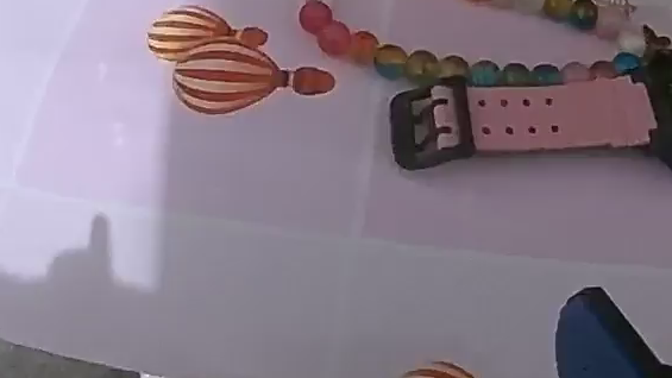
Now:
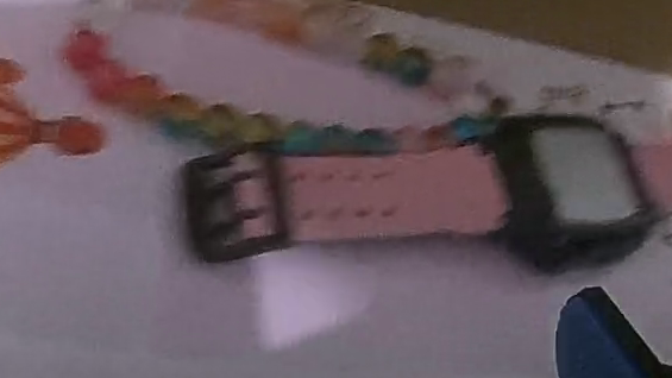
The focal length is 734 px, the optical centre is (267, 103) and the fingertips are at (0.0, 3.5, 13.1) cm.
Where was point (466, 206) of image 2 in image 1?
[621, 124]
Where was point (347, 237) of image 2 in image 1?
[521, 148]
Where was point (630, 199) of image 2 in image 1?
out of view
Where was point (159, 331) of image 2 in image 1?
[370, 222]
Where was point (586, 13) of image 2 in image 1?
out of view
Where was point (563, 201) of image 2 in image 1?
out of view
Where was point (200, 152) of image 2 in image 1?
[406, 88]
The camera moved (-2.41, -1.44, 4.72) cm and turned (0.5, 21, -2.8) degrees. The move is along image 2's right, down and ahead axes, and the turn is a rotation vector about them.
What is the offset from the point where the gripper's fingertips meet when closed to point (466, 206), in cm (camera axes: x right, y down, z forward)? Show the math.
Match in image 1: (621, 124)
Lens distortion: too large to triangulate
Depth ~ 18.2 cm
Right of the camera ~ 5.1 cm
Down from the camera ~ 2.6 cm
From the fingertips = (right, down, depth) - fingertips = (5.1, 2.6, 18.2) - (0.0, 3.5, 13.1) = (5.1, -0.9, 5.1) cm
Between the fingers? no
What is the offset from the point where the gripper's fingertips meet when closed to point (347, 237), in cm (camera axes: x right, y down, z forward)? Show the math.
Match in image 1: (521, 148)
Lens distortion: too large to triangulate
Depth ~ 17.3 cm
Right of the camera = (x - centre x) * depth / focal length = (347 - 267) * 17.3 / 734 = 1.9 cm
Down from the camera = (y - centre y) * depth / focal length = (237 - 103) * 17.3 / 734 = 3.2 cm
From the fingertips = (right, down, depth) - fingertips = (1.9, 3.2, 17.3) - (0.0, 3.5, 13.1) = (1.9, -0.3, 4.2) cm
Between the fingers? no
